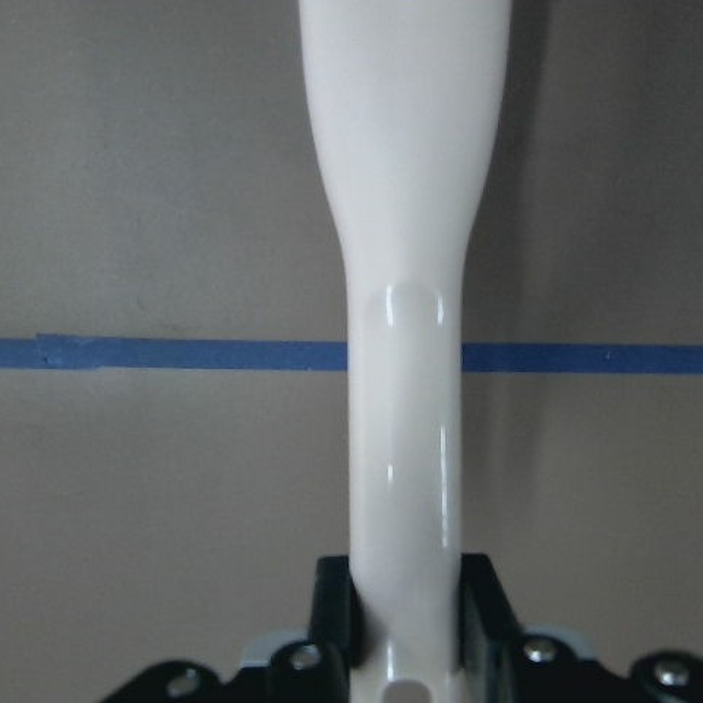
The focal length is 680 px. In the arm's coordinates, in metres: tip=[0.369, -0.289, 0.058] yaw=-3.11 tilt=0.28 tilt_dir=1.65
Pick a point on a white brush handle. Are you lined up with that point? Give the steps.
White brush handle: pixel (403, 73)
Where the gripper would land: (404, 601)
Offset right in the image ≈ 0.000 m
Offset up in the image ≈ 0.116 m
Image right, in the arm's axes = (cos(yaw), sin(yaw)) = (cos(-3.11), sin(-3.11)) = (-1.000, -0.032)
Image up, in the arm's axes = (-sin(yaw), cos(yaw)) = (0.032, -1.000)
Move = offset right × image right + offset up × image up = 0.000 × (-1.000, -0.032) + 0.116 × (0.032, -1.000) = (0.004, -0.116) m
New position = tip + move = (0.369, -0.289) + (0.004, -0.116) = (0.373, -0.405) m
Length of the move = √(0.004² + (-0.116)²) = 0.116 m
Lined up (within 0.02 m)? 0.116 ≥ 0.02, so no
